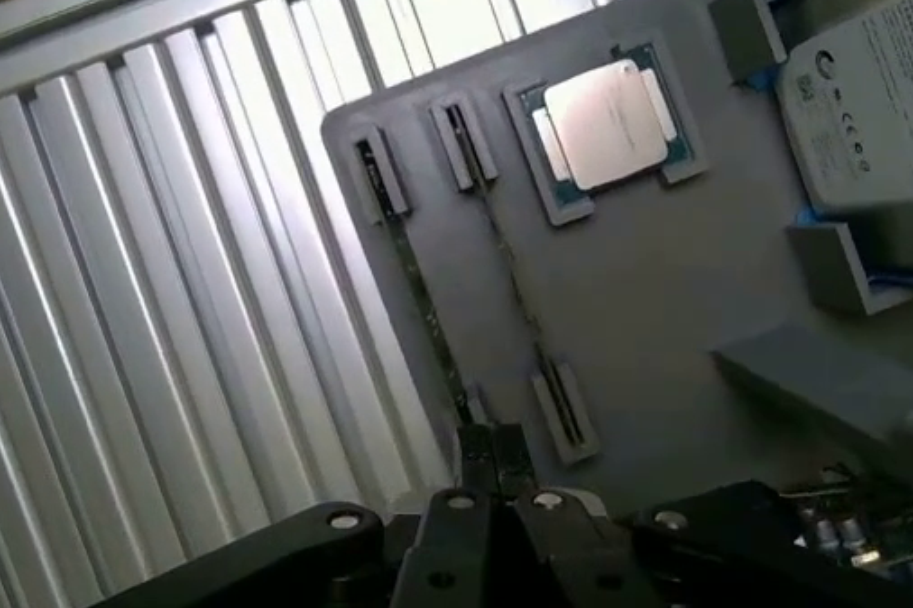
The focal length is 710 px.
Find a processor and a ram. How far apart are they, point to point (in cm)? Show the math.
Processor: at (605, 128), depth: about 26.7 cm
Ram: at (432, 318), depth: about 27.8 cm
Offset in the image plane: about 9.7 cm
Depth offset = 27.8 - 26.7 = 1.1 cm
Total distance = sqrt(offset in the image plane^2 + depth offset^2) = sqrt(9.7^2 + 1.1^2) = 9.8 cm
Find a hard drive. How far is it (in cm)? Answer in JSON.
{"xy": [912, 74], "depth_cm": 19.8}
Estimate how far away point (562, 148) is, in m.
0.269
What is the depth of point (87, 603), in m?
0.300
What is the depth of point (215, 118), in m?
0.295
